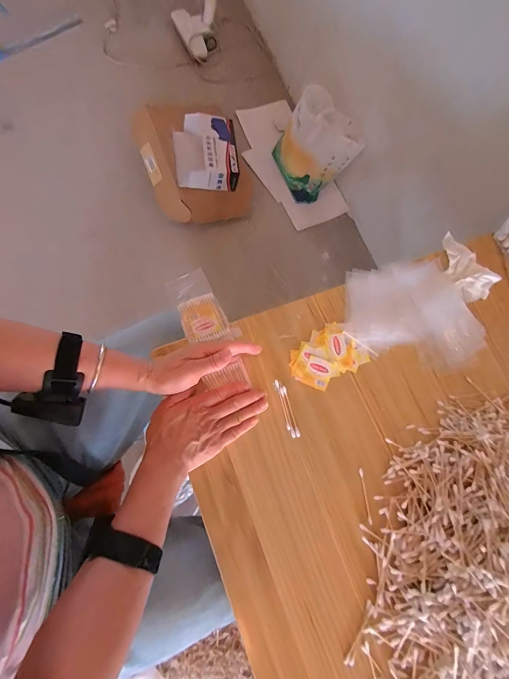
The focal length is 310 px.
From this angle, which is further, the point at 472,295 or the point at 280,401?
the point at 472,295

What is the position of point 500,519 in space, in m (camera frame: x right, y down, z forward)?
(0.326, 0.238, 0.409)

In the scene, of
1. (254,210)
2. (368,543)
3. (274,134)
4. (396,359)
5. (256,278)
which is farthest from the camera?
(274,134)

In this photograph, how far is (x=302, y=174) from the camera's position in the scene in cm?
120.3

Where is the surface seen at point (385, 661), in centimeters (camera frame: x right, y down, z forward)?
(16.7, 41.1, 39.4)

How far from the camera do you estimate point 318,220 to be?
4.294 feet

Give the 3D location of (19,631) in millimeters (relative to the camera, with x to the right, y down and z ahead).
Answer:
(-215, 267, 283)

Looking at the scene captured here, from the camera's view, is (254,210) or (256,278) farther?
(254,210)

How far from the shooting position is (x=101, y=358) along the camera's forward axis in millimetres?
346

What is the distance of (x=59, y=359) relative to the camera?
321 millimetres

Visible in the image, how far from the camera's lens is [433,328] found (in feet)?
1.614

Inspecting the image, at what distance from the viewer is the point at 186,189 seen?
1.189 metres

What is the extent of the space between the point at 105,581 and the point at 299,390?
0.311m

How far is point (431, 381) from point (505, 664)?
34.8 centimetres

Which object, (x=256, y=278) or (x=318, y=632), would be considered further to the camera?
(x=256, y=278)

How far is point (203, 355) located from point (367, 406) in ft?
0.855

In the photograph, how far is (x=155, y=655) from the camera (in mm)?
394

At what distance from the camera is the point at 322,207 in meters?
1.321

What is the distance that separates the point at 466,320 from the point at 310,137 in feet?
2.951

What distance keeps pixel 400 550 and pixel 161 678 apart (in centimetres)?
65.6

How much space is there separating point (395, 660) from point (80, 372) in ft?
1.752

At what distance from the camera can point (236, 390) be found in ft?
1.435

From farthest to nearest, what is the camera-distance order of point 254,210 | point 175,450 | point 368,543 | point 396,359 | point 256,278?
1. point 254,210
2. point 256,278
3. point 396,359
4. point 368,543
5. point 175,450
